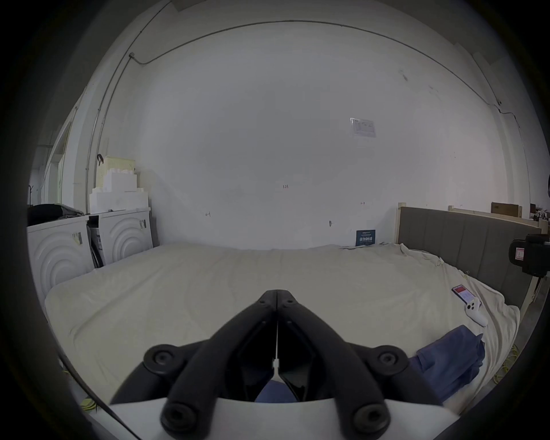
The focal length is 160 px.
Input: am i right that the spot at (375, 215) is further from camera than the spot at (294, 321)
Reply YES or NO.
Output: YES
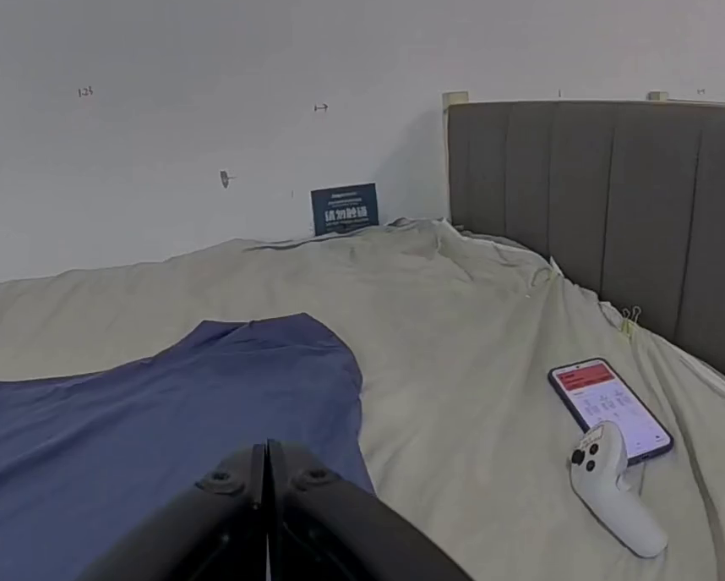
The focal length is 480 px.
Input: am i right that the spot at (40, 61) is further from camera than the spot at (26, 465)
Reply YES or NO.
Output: YES
